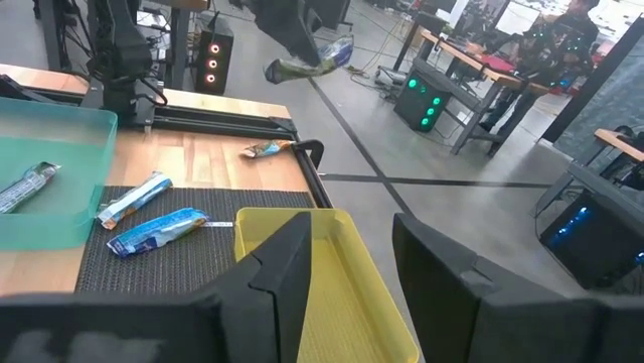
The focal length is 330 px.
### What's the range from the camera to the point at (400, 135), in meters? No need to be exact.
Approx. 3.33 meters.

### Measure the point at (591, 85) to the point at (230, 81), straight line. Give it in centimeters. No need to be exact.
Approx. 439 centimeters.

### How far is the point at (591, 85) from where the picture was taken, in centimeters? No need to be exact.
Approx. 406 centimeters.

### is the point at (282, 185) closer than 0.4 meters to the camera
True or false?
False.

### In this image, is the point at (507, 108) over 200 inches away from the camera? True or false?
False.

